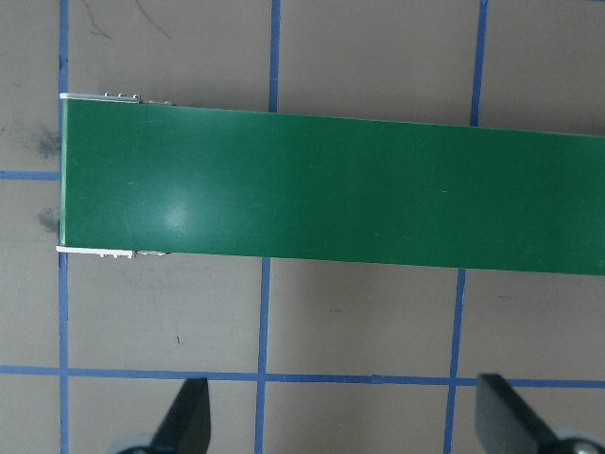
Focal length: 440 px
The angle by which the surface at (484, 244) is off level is 0 degrees.
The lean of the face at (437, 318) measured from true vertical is 90 degrees.
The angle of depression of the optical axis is 85 degrees.
